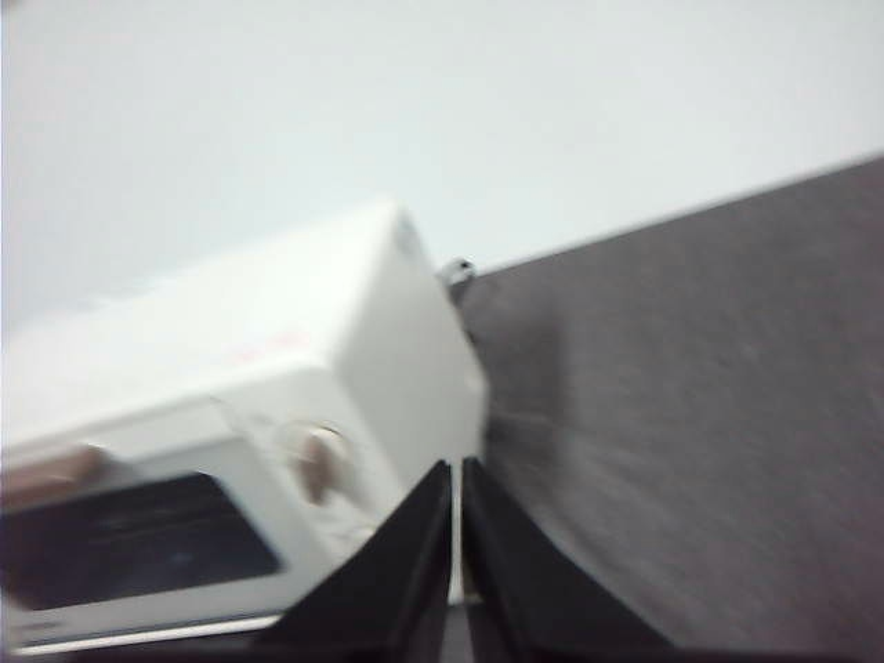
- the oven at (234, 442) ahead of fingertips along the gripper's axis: 17 centimetres.
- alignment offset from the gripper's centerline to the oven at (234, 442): 11 centimetres to the left and 10 centimetres down.
